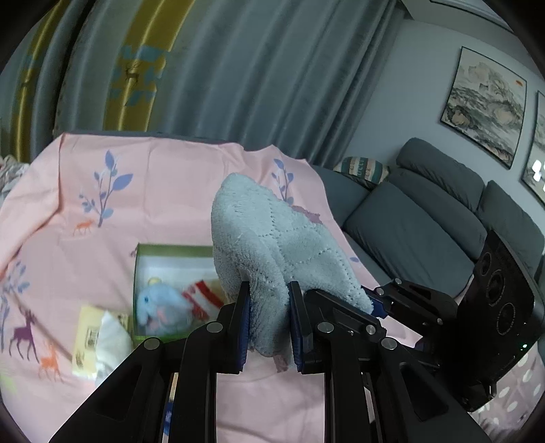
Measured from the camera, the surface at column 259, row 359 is 33.1 cm away.
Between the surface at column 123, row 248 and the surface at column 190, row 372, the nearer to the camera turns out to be the surface at column 190, row 372.
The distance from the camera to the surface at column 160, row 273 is 39.6 cm.
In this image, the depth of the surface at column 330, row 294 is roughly 13.1 cm.
